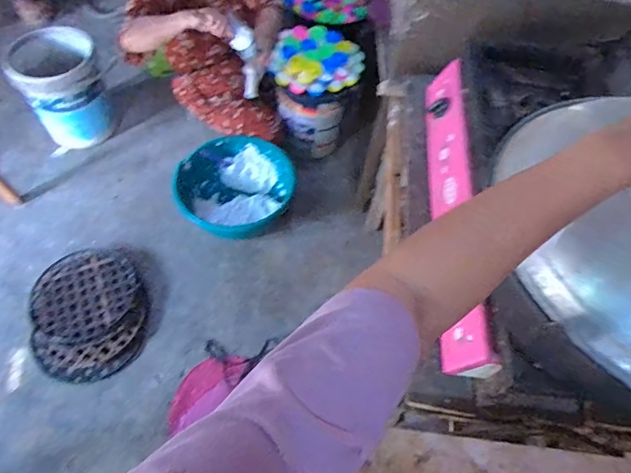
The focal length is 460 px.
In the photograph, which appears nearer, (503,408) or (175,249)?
(503,408)

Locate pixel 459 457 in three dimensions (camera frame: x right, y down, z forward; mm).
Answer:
(160, 244, 506)

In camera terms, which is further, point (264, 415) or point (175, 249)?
point (175, 249)

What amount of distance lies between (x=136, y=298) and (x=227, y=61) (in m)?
0.915

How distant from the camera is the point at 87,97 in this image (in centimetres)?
175.8

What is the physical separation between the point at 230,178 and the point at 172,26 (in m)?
0.651

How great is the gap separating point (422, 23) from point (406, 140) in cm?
31.4

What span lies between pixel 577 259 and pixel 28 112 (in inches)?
86.71

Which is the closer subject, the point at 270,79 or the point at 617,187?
the point at 617,187

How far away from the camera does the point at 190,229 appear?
1.603m

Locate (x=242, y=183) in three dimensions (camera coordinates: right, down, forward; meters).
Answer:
(-0.299, -0.218, 1.864)

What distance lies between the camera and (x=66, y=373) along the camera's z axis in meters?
1.407

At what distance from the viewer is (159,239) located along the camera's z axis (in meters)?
1.695

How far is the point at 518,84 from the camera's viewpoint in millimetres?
1044

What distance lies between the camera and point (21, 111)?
1.996m

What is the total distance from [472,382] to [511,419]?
0.080 metres

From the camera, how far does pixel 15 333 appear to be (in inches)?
57.29

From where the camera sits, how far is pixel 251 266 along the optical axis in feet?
5.356

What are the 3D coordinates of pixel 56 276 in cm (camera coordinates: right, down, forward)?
(-86.2, 13.2, 152.4)

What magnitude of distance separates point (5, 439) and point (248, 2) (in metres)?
1.571

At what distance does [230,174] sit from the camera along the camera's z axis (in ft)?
6.044

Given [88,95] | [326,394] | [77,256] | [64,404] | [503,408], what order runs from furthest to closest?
[88,95] > [77,256] > [64,404] > [503,408] > [326,394]

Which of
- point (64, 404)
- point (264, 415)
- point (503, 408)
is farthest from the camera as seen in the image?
point (64, 404)
